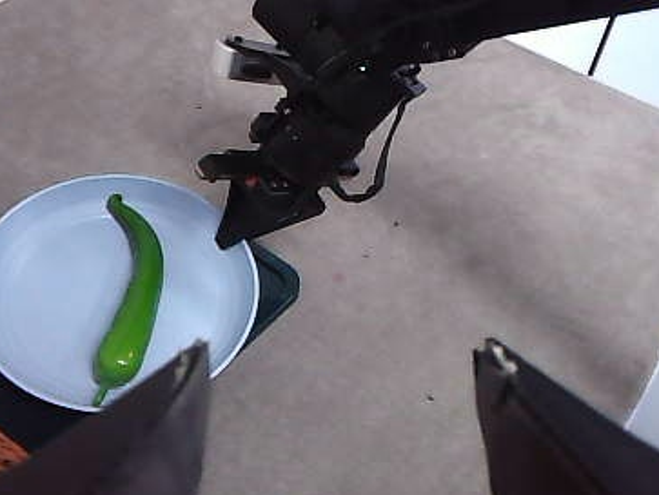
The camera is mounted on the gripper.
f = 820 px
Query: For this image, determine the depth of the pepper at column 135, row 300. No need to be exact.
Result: Roughly 25 in
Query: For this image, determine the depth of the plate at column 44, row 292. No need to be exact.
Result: Roughly 26 in
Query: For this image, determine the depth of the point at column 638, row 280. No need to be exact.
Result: Roughly 29 in
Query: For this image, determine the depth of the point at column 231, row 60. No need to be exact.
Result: Roughly 22 in
